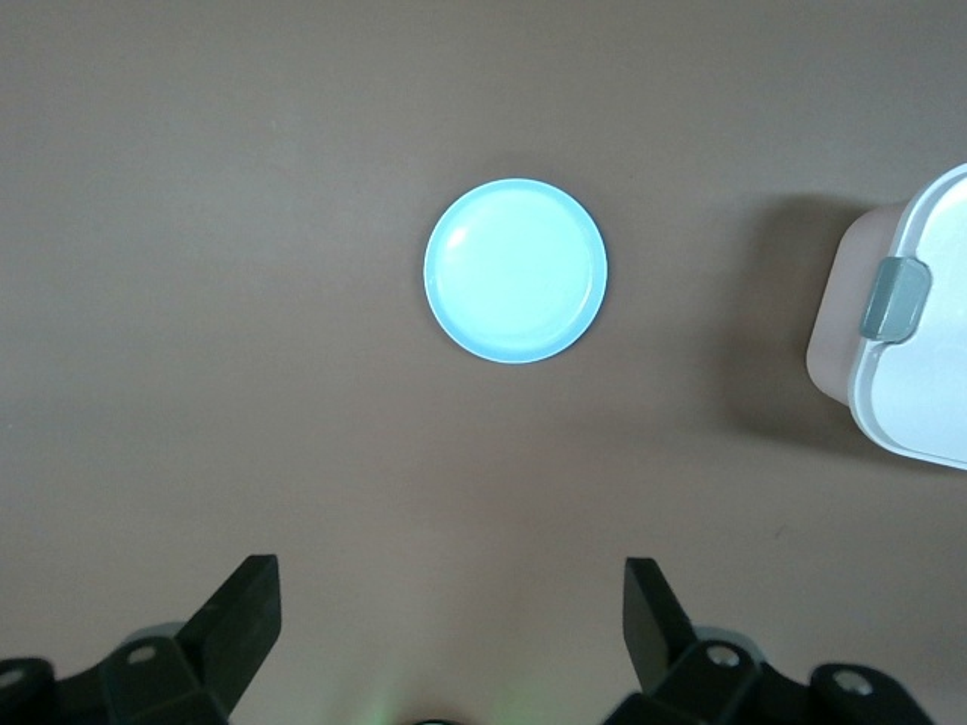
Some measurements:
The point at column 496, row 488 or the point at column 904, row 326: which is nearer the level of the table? The point at column 496, row 488.
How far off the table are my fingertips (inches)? 18.6 inches.
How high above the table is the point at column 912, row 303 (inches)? 6.2 inches.
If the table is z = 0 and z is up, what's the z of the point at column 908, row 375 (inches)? 6.1 inches.
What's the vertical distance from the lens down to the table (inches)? 24.5 inches.
